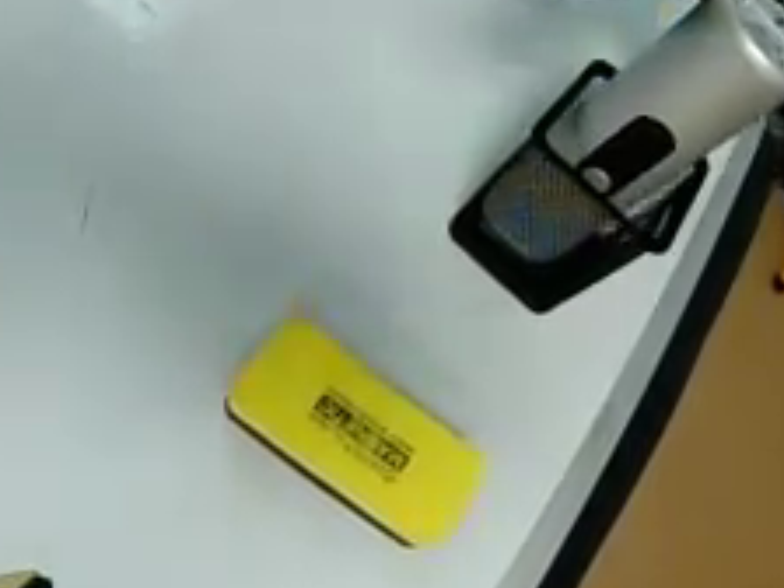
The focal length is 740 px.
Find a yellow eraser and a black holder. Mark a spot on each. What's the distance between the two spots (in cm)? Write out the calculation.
Yellow eraser: pixel (306, 397), depth ~ 29.5 cm
Black holder: pixel (540, 229), depth ~ 34.6 cm
Offset across the image ~ 12.3 cm
Depth offset = 34.6 - 29.5 = 5.1 cm
Total distance = sqrt(offset across the image**2 + depth offset**2) = sqrt(12.3**2 + 5.1**2) = 13.3 cm
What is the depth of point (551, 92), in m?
0.46
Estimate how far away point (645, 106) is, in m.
0.28
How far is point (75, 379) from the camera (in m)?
0.28
